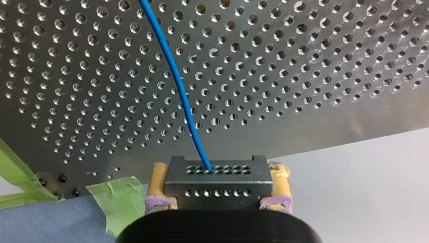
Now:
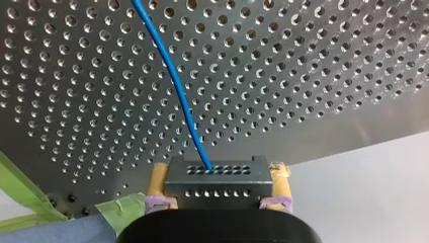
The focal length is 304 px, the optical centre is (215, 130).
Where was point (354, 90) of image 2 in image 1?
[353, 83]
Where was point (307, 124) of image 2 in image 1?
[304, 115]
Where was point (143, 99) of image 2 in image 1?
[139, 81]
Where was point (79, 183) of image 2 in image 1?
[70, 164]
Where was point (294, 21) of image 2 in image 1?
[298, 9]
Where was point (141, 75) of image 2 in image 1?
[138, 55]
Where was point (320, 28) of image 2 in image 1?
[323, 17]
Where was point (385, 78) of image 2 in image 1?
[385, 72]
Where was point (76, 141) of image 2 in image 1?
[68, 121]
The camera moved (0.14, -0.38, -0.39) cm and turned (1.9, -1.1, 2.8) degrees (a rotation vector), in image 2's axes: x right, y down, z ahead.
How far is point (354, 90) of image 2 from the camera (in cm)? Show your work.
Match in image 1: (353, 83)
Lens distortion: small
With the camera's turn undone = (353, 83) rotated by (-1.9, 1.1, -2.8) degrees = (357, 86)
Shift in y = 86 − 90 = -4 px, too small to triangulate
Depth ≈ 31.2 cm
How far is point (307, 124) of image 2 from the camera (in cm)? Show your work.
Match in image 1: (304, 115)
Lens distortion: small
With the camera's turn undone = (304, 115) rotated by (-1.9, 1.1, -2.8) degrees = (310, 121)
Shift in x = 310 − 307 = 3 px, too small to triangulate
Depth ≈ 33.6 cm
